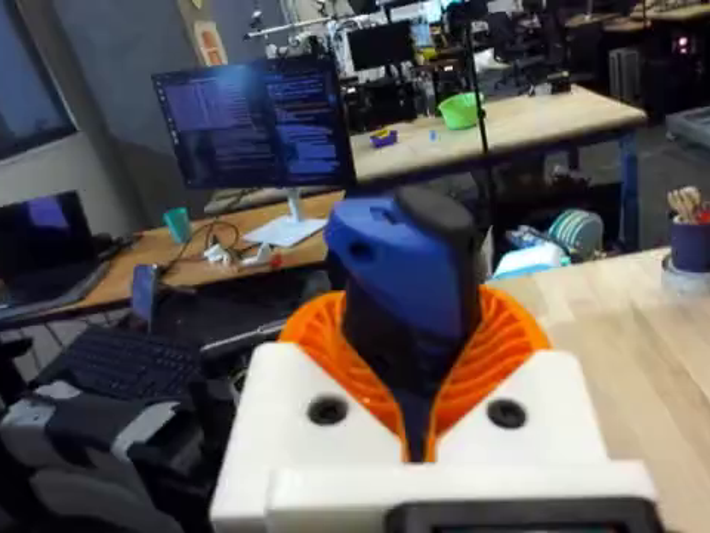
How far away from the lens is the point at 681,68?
3.947 metres

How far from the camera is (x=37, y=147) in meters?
2.762

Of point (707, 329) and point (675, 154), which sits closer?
point (707, 329)

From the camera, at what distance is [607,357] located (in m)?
0.659

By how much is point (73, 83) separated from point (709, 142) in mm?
3804

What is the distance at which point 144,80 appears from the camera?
3029 mm

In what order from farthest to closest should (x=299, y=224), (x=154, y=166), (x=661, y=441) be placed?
1. (x=154, y=166)
2. (x=299, y=224)
3. (x=661, y=441)

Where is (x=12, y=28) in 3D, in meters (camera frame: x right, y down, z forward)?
(-1.696, -1.184, 2.820)

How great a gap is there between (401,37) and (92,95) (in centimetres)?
210.8

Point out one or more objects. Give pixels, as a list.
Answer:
- screwdriver (394,282)

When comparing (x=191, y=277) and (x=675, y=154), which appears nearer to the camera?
(x=191, y=277)

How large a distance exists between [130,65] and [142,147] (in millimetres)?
443

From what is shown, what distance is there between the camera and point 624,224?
2.137 m

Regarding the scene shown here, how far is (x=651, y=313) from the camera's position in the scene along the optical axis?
713 mm

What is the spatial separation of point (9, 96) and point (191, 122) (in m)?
1.542

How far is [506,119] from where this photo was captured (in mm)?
2397

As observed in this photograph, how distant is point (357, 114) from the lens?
3147mm

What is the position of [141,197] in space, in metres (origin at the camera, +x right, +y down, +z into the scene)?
(-1.268, -0.412, 3.340)
